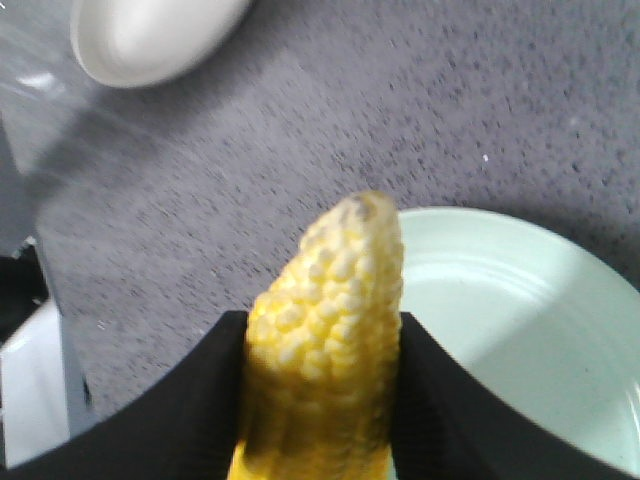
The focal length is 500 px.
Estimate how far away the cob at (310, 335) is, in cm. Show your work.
True span ≈ 3.1 cm
Endpoints: (247, 330), (398, 343)
Apparent span = √((398 − 247)² + (343 − 330)²) = 152 px
Depth = focal length × true span ÷ apparent span = 500 × 3.1 ÷ 152 = 10.2 cm
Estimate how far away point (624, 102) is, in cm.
21.5
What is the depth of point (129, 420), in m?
0.075
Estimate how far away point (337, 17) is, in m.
0.308
